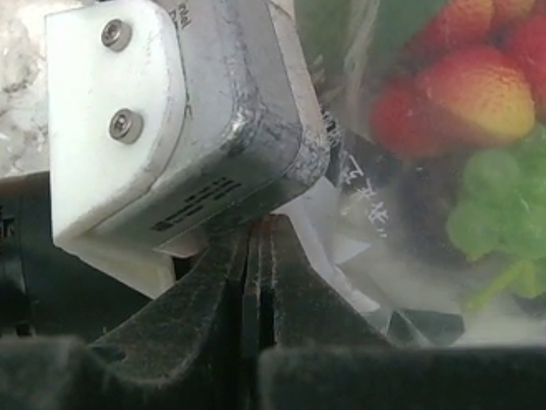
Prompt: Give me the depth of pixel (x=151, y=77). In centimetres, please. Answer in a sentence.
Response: The distance between the camera and pixel (x=151, y=77) comes out to 10.8 cm.

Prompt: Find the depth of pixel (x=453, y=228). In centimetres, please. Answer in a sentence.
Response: The distance from the camera to pixel (x=453, y=228) is 24.8 cm.

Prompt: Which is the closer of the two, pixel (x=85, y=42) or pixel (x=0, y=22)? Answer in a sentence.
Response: Comparing pixel (x=85, y=42) with pixel (x=0, y=22), the nearer to the camera is pixel (x=85, y=42).

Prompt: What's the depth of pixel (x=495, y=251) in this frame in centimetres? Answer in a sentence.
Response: The camera is separated from pixel (x=495, y=251) by 24.8 cm.

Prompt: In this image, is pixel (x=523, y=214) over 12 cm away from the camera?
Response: yes

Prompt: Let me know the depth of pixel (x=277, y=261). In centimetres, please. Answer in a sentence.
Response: Measured from the camera, pixel (x=277, y=261) is 11.1 cm away.

